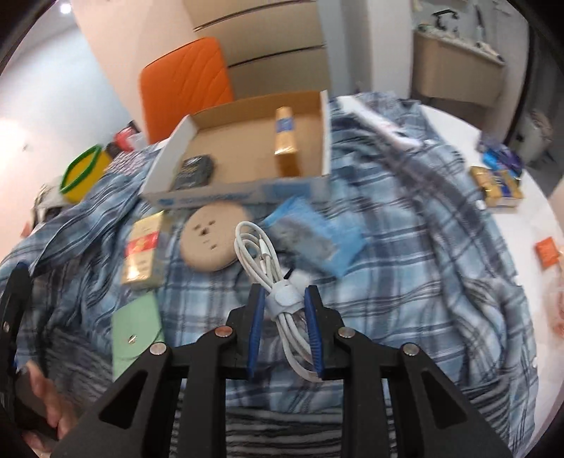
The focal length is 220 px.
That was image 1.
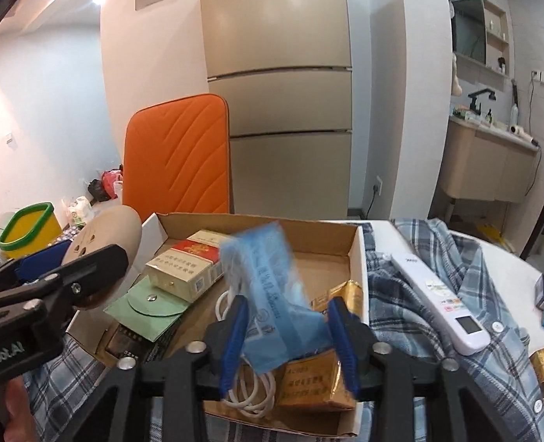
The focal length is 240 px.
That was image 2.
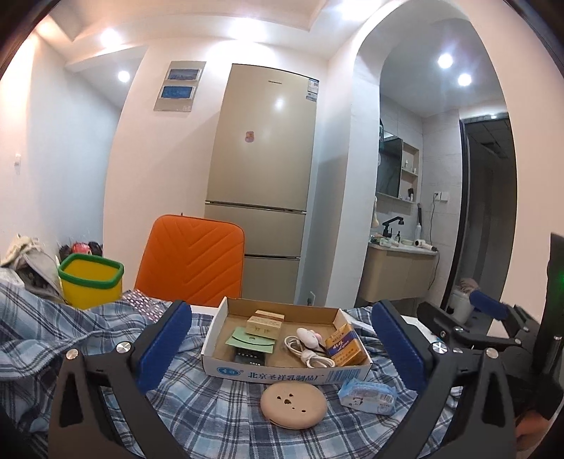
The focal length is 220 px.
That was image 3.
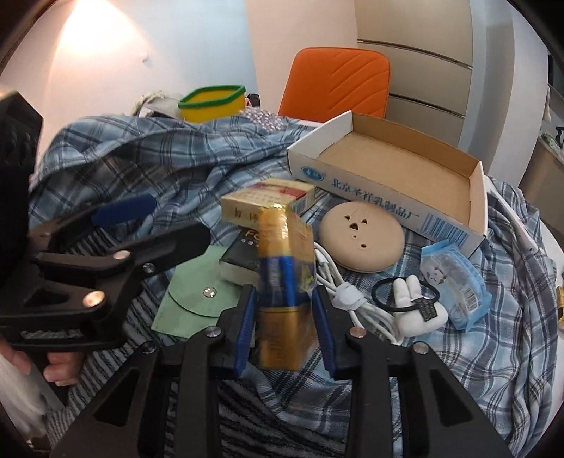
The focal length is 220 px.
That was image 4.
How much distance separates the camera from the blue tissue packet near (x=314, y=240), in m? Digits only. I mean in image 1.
0.172
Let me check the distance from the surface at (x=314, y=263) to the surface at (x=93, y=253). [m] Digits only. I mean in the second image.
0.198
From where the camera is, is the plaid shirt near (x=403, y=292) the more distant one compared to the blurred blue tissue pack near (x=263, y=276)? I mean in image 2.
yep
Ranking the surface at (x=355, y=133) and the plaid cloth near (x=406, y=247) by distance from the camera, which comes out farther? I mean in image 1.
surface at (x=355, y=133)
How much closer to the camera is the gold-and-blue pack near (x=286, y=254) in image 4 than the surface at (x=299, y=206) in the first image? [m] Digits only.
0.085
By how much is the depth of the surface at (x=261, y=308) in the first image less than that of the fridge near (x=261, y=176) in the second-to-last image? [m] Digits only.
0.954
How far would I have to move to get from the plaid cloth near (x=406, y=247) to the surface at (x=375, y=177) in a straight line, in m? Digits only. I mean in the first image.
0.085
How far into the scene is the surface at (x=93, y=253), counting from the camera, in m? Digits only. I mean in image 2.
0.093
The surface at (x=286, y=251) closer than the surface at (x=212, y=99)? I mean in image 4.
yep
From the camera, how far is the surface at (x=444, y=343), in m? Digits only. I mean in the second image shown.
0.124
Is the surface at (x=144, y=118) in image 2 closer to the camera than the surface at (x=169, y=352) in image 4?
nope
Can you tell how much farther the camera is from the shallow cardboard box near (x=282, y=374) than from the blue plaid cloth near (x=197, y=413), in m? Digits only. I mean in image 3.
0.073
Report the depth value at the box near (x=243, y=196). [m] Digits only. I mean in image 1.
0.224
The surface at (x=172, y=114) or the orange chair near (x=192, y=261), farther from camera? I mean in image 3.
surface at (x=172, y=114)
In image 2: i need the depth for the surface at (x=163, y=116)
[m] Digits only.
0.474
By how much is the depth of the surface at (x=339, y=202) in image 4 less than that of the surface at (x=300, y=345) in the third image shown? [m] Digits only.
0.098
